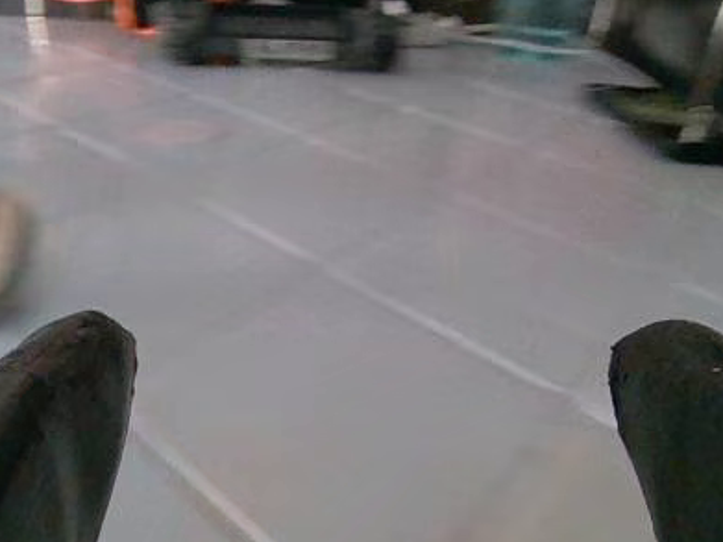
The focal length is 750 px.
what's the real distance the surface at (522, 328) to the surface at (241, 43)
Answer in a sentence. Going straight from the surface at (522, 328) to the surface at (241, 43) covers 390 mm.
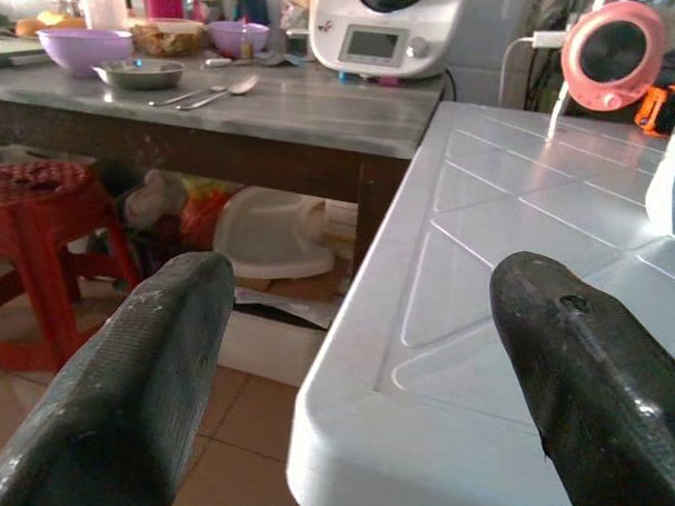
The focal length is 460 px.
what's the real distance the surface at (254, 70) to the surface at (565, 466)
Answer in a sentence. Going straight from the surface at (254, 70) to the surface at (565, 466) covers 901 mm.
